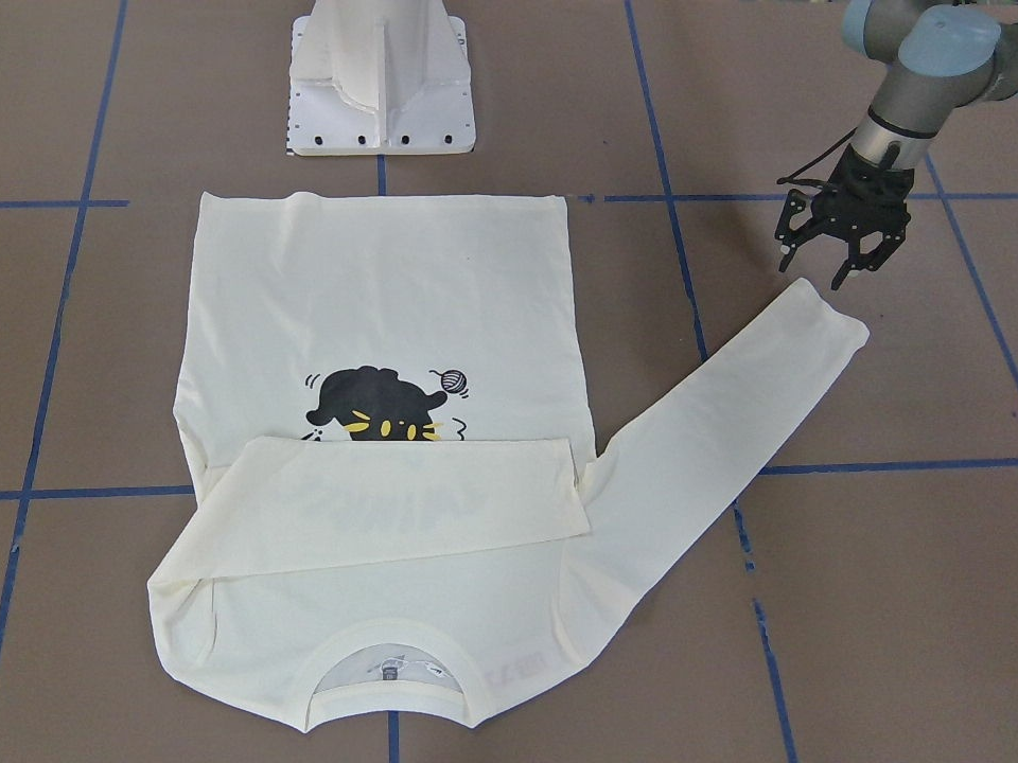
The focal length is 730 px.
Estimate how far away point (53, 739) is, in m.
0.711
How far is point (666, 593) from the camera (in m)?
0.796
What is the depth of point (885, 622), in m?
0.790
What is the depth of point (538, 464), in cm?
84.7
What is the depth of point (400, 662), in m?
0.748
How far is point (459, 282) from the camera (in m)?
0.947
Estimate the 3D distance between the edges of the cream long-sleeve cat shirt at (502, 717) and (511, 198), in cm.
64.6
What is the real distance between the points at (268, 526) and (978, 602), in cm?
78.6
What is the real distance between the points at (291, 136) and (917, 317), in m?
0.879
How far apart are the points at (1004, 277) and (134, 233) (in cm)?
117.7
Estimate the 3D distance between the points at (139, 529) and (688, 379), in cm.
66.2
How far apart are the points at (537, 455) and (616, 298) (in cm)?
25.2
